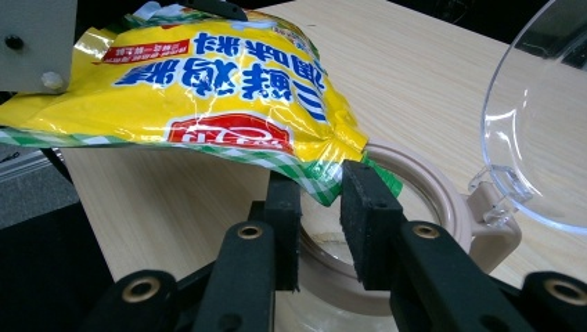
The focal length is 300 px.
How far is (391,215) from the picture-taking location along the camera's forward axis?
2.82 inches

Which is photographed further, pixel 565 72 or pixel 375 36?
pixel 375 36

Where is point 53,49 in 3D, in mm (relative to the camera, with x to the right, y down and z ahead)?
(-79, -39, 99)

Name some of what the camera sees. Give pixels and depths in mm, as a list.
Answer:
- beige-rimmed jar (428,187): 132 mm

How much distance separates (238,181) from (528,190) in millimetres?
192

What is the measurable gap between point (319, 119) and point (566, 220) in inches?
3.49

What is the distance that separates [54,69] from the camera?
0.103 m

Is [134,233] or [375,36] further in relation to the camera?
[375,36]

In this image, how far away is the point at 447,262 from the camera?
2.34 inches

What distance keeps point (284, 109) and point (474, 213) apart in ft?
0.293

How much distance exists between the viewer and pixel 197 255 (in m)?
0.203

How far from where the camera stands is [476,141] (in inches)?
11.81

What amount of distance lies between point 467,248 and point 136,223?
8.24 inches

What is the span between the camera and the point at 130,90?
112 mm

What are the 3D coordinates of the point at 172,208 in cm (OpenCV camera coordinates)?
(-9.2, 3.3, 22.9)

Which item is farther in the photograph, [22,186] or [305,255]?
[22,186]

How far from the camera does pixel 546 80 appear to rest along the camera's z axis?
11.6 centimetres

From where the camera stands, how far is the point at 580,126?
11.0 cm
